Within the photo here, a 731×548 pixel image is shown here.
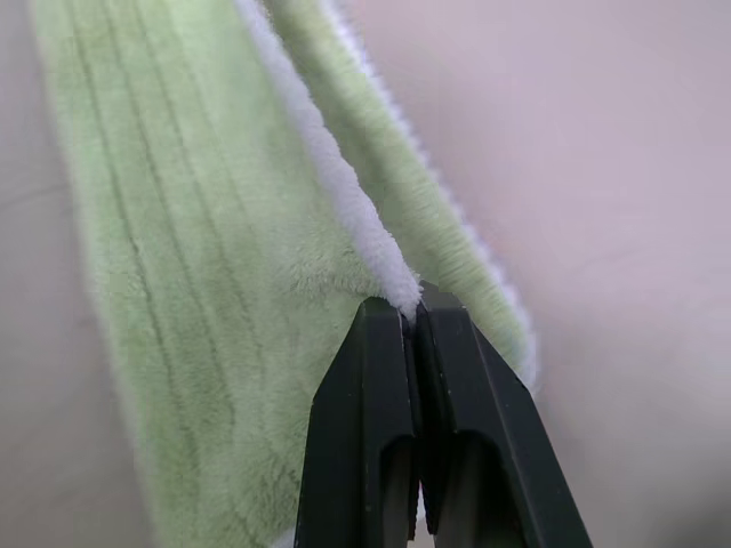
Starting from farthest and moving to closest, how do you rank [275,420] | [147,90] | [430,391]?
[147,90] → [275,420] → [430,391]

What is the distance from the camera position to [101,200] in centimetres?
13.6

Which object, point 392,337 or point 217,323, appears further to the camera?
point 217,323

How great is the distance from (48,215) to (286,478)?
11.5 cm

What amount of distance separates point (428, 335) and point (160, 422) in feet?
0.226

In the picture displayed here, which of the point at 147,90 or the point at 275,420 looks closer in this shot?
the point at 275,420

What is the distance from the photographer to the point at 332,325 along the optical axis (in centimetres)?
10.1

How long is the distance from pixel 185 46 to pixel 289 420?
13.4 cm

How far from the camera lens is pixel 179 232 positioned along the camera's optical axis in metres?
0.125

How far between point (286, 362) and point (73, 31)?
152 millimetres

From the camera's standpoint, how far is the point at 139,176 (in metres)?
0.136

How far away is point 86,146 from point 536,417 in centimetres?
15.3

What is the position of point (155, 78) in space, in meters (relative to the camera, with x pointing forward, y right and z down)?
(0.151, -0.069, -0.066)

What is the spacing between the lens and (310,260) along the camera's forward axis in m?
0.111

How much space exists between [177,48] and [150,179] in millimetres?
55

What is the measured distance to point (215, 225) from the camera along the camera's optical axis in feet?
0.407

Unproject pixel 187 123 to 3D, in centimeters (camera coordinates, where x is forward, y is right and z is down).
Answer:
(14.2, -5.4, -4.8)

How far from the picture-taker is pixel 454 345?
0.225 ft

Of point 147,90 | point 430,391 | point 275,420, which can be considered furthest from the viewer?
point 147,90

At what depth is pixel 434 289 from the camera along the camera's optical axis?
3.28 inches

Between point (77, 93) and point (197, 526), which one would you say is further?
point (77, 93)

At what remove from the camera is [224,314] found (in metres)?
0.113

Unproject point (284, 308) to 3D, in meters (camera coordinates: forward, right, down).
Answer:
(0.110, -0.018, 0.009)
